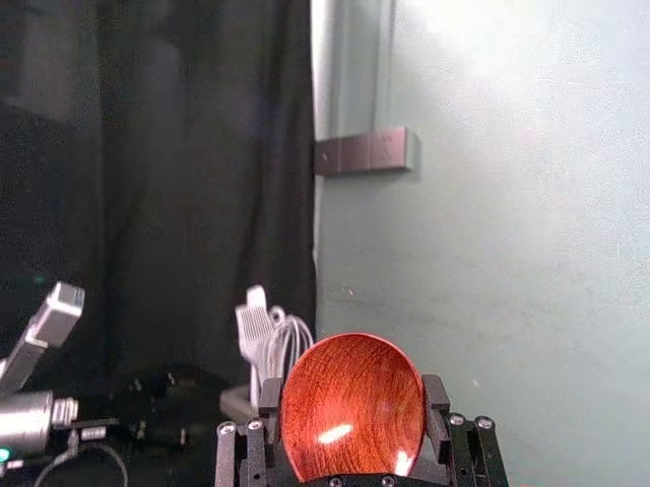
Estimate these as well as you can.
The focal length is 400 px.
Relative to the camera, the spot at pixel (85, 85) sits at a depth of 74.8 centimetres.
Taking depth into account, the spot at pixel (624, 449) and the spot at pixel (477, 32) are 76.4 centimetres apart.
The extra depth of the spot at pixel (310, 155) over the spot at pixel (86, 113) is 23.5 centimetres.
